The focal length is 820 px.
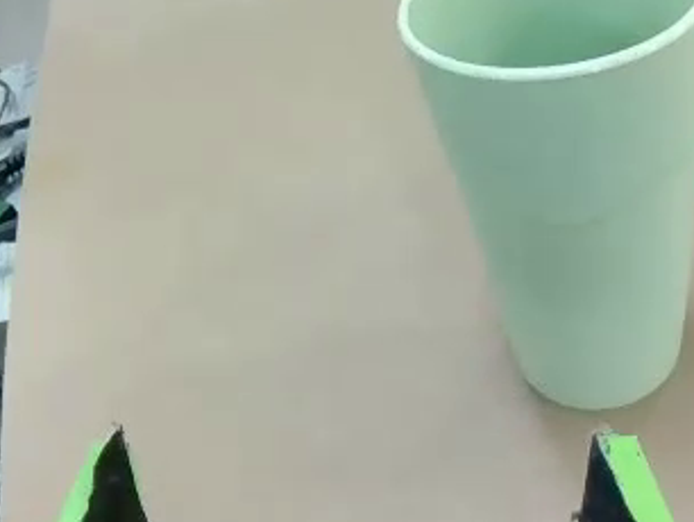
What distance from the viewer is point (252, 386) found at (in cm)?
35.2

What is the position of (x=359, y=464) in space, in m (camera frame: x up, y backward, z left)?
(-0.078, -0.311, -0.005)

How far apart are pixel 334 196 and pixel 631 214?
22.9 cm

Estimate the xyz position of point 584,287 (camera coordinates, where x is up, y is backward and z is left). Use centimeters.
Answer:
(-0.8, -23.8, -7.0)

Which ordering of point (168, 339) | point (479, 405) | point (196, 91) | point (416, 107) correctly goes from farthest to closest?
point (196, 91) → point (416, 107) → point (168, 339) → point (479, 405)

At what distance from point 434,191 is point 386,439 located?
0.462 ft

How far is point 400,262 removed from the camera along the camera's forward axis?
14.95 inches

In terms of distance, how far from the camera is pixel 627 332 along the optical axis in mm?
257

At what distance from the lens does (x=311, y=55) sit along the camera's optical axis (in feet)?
1.756

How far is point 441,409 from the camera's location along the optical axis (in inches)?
12.52

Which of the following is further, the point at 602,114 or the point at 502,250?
the point at 502,250

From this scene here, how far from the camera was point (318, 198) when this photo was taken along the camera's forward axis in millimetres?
429

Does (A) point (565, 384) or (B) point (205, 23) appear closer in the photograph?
(A) point (565, 384)

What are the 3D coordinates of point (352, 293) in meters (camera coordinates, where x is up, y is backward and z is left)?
(-0.015, -0.375, -0.003)

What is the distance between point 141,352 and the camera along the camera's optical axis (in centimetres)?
38.6

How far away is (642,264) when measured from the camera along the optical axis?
9.12 inches

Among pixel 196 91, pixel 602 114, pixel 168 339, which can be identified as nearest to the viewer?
pixel 602 114

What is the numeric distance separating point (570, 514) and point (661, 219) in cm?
11.2

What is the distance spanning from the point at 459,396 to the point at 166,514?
0.126m

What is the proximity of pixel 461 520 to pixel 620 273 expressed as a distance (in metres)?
0.109

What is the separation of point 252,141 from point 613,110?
0.321 meters

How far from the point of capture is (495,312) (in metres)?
0.343

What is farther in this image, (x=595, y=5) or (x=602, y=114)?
(x=595, y=5)
